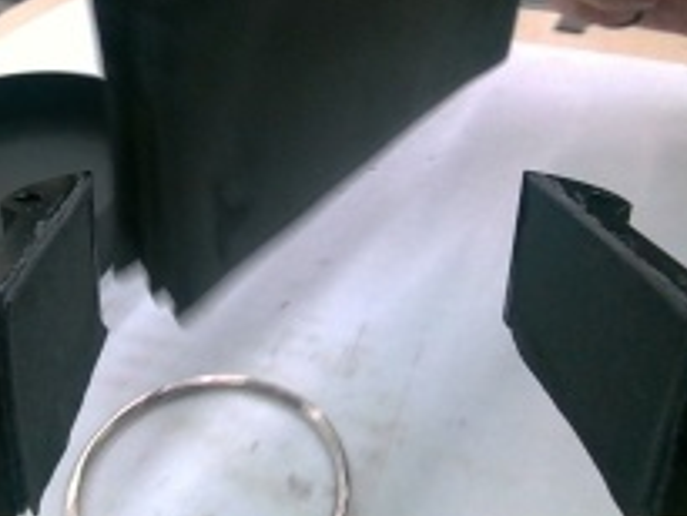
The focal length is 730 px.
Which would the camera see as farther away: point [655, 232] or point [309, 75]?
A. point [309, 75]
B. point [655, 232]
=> B. point [655, 232]
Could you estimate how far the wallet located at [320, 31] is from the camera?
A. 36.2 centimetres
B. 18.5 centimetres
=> B. 18.5 centimetres
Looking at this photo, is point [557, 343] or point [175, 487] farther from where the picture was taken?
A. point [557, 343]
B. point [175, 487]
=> B. point [175, 487]
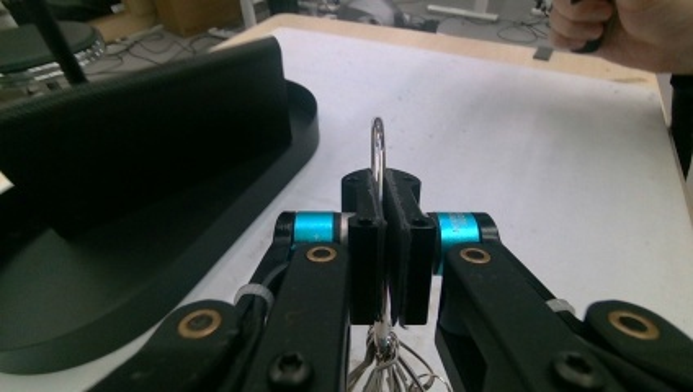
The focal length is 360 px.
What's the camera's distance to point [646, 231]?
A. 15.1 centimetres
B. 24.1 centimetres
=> B. 24.1 centimetres
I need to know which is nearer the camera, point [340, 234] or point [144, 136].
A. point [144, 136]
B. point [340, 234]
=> B. point [340, 234]
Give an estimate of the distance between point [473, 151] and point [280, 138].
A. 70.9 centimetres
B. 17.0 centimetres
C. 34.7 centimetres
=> B. 17.0 centimetres
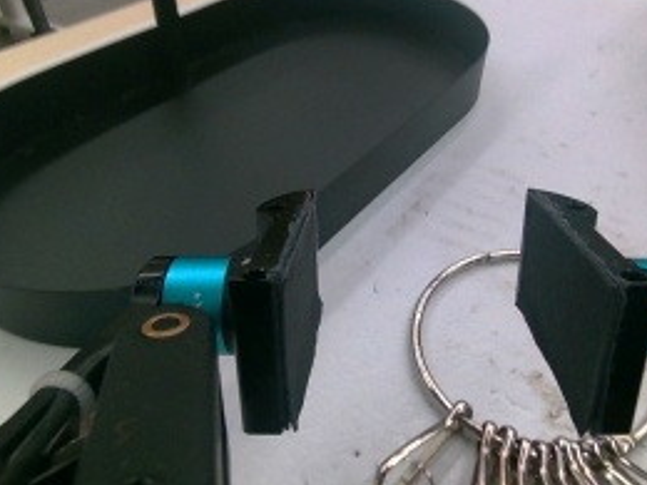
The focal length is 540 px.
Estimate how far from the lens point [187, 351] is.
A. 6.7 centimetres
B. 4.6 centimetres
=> A. 6.7 centimetres
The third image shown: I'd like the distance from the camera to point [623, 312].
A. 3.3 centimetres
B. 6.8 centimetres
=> B. 6.8 centimetres
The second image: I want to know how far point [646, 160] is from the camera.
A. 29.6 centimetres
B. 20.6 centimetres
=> A. 29.6 centimetres
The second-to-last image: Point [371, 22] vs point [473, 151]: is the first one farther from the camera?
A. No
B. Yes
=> B. Yes
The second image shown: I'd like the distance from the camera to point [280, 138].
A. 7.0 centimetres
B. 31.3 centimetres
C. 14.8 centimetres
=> B. 31.3 centimetres
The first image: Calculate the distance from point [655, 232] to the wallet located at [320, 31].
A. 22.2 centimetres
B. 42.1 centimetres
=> A. 22.2 centimetres
